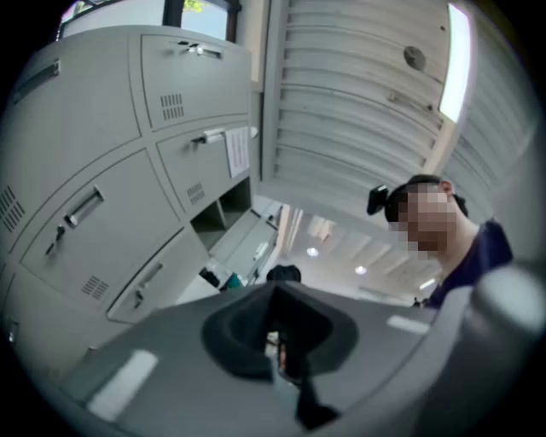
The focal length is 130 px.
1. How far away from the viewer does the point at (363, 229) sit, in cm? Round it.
Around 149 centimetres.
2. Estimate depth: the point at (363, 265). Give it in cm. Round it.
Around 464 centimetres.
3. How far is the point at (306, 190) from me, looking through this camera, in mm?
Around 1732 millimetres.
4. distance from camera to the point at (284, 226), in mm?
Around 5014 millimetres.
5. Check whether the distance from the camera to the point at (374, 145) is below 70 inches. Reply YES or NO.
YES.
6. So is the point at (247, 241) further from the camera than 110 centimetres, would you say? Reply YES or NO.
NO.
